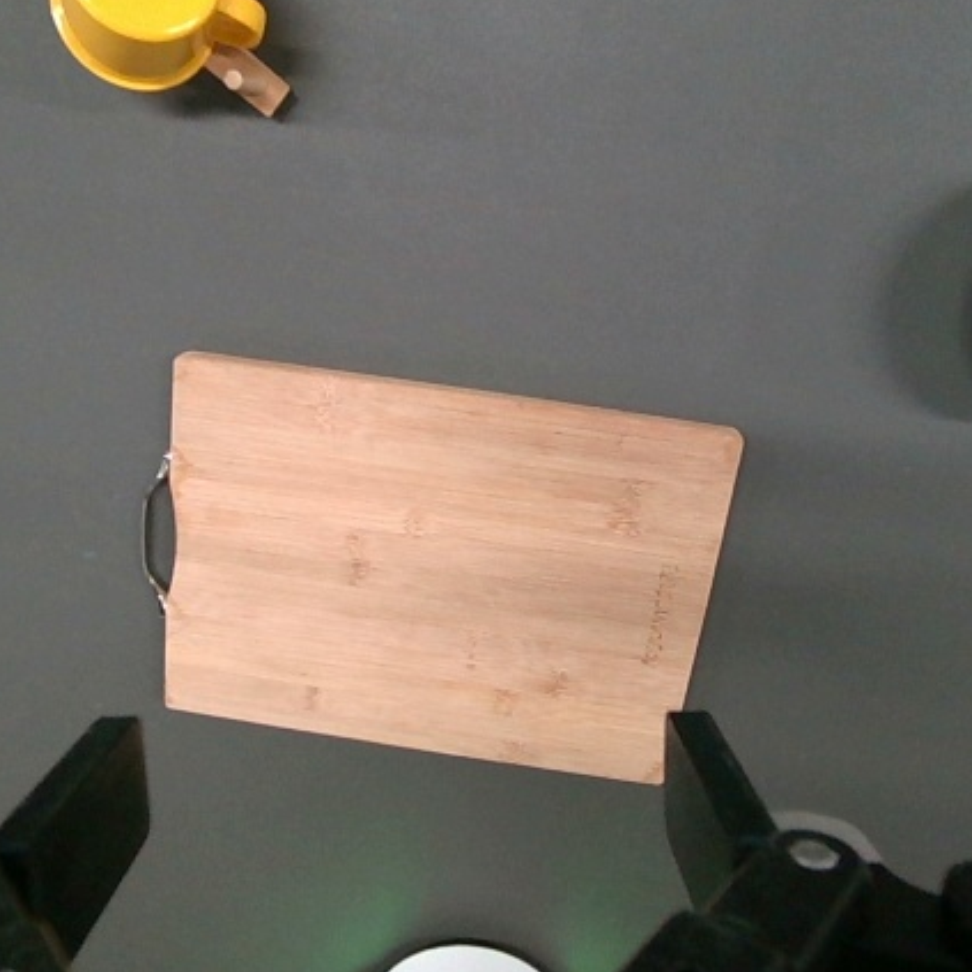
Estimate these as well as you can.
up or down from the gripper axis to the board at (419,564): down
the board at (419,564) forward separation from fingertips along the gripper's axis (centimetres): 37.3
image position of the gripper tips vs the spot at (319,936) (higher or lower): higher
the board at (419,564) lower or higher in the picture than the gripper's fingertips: higher
